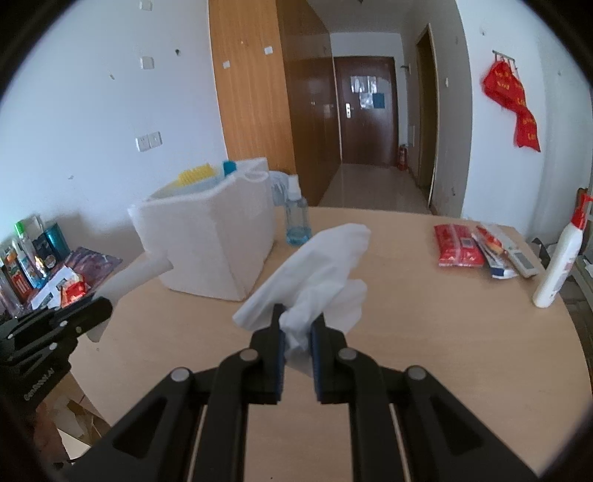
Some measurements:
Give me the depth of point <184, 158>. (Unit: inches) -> 49.6
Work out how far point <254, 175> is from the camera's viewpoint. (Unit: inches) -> 12.2
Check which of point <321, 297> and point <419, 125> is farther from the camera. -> point <419, 125>
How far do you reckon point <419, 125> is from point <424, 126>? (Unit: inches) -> 7.7
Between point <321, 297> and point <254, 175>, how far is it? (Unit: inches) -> 9.8
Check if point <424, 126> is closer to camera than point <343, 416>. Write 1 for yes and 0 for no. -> 0
